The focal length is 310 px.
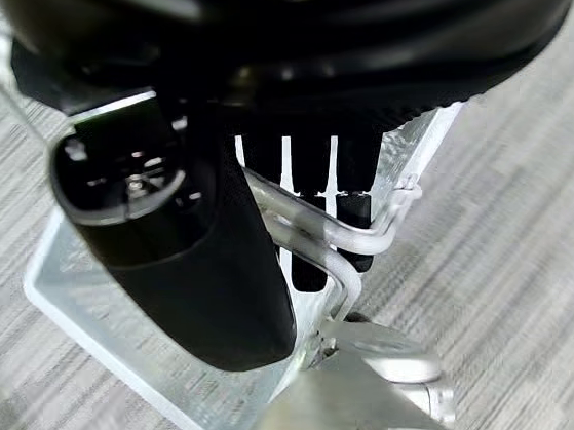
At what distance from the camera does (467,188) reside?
0.633 m

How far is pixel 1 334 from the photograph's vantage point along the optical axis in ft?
2.164

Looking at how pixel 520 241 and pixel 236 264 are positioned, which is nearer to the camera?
pixel 236 264

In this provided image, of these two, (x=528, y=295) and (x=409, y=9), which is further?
(x=528, y=295)

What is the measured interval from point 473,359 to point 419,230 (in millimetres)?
252

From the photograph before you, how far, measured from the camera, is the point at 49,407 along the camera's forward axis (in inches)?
23.84

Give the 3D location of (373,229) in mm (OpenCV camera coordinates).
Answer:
(33, 6, 119)

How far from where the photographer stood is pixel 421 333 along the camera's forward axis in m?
0.565

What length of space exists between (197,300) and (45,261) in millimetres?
315

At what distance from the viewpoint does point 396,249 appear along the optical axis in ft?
2.010

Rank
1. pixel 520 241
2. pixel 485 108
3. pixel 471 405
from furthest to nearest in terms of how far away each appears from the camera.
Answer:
pixel 485 108 > pixel 520 241 > pixel 471 405

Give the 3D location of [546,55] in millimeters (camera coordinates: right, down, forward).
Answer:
(573, -351, 698)

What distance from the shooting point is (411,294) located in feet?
1.922

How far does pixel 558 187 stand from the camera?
24.18 inches

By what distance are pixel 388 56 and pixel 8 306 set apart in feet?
3.009

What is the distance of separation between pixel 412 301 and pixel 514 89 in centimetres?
51.2

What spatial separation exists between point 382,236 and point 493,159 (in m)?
0.664

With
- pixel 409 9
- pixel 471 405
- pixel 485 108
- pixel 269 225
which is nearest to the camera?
pixel 409 9

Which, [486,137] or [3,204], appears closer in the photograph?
[486,137]

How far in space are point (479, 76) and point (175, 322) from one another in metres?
0.083

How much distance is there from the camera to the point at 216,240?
62mm

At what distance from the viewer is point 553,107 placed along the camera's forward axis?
66.2 cm

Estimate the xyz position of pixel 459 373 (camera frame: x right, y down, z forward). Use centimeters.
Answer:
(30.9, 28.4, 54.0)
